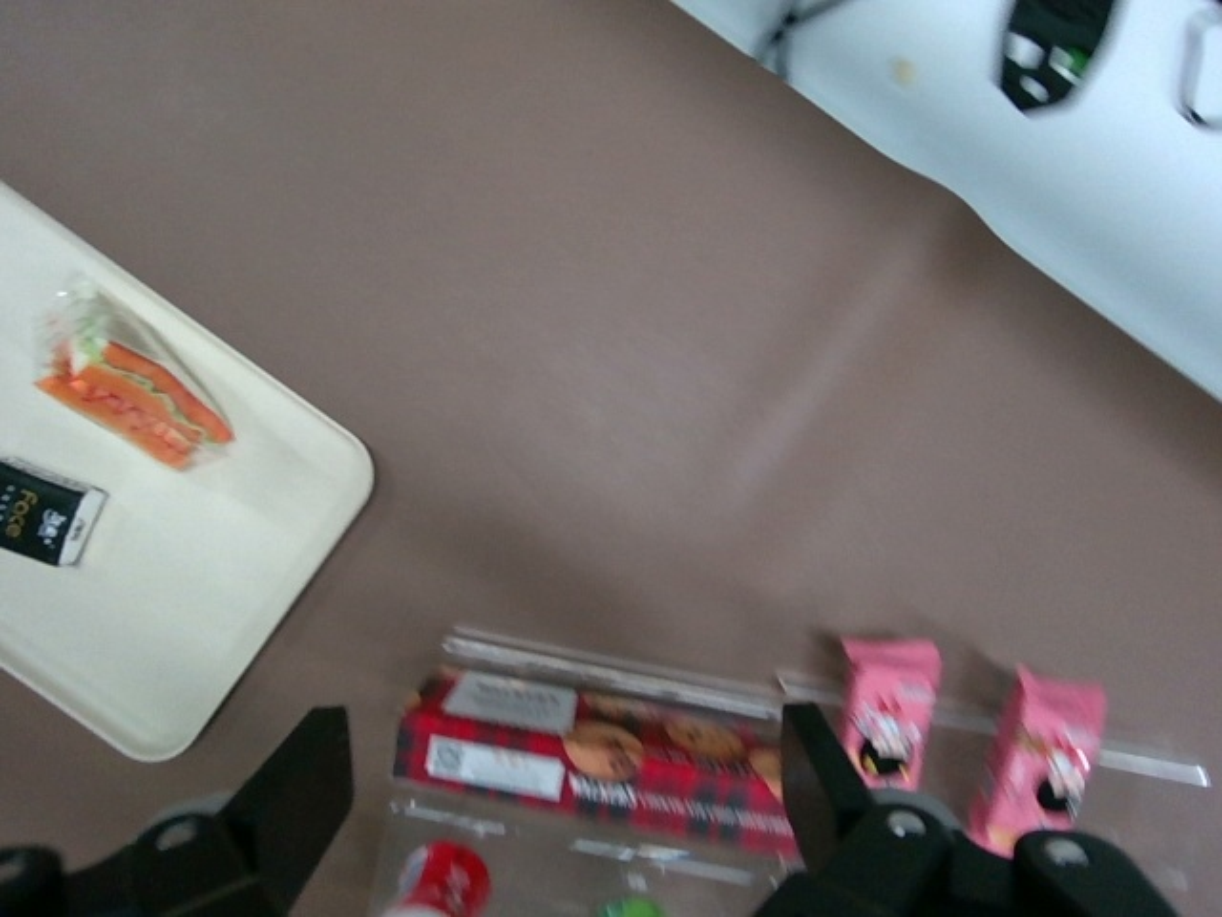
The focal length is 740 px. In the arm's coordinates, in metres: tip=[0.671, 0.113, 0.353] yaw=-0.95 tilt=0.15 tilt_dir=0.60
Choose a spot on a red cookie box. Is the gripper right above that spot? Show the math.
Red cookie box: pixel (613, 744)
Where the gripper would land: (608, 548)
Gap right in the picture ≈ 0.003 m
Gap up in the picture ≈ -0.099 m
Picture right, in the arm's axes = (cos(yaw), sin(yaw)) = (cos(-0.95), sin(-0.95)) = (0.582, -0.813)
Picture up, in the arm's axes = (-sin(yaw), cos(yaw)) = (0.813, 0.582)
Move = gap right × picture right + gap up × picture up = 0.003 × (0.582, -0.813) + (-0.099) × (0.813, 0.582) = (-0.079, -0.060) m
Goal = tip + move = (0.671, 0.113) + (-0.079, -0.060) = (0.592, 0.053) m
Distance to move = √((-0.079)² + (-0.060)²) = 0.099 m
Lined up (within 0.02 m)? 0.099 ≥ 0.02, so no
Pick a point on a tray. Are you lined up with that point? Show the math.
Tray: pixel (230, 574)
Where the gripper would land: (608, 548)
Gap right in the picture ≈ -0.263 m
Gap up in the picture ≈ -0.012 m
Picture right, in the arm's axes = (cos(yaw), sin(yaw)) = (cos(-0.95), sin(-0.95)) = (0.582, -0.813)
Picture up, in the arm's axes = (-sin(yaw), cos(yaw)) = (0.813, 0.582)
Move = gap right × picture right + gap up × picture up = -0.263 × (0.582, -0.813) + (-0.012) × (0.813, 0.582) = (-0.163, 0.207) m
Goal = tip + move = (0.671, 0.113) + (-0.163, 0.207) = (0.508, 0.320) m
Distance to move = √((-0.163)² + 0.207²) = 0.263 m
Lined up (within 0.02 m)? 0.263 ≥ 0.02, so no
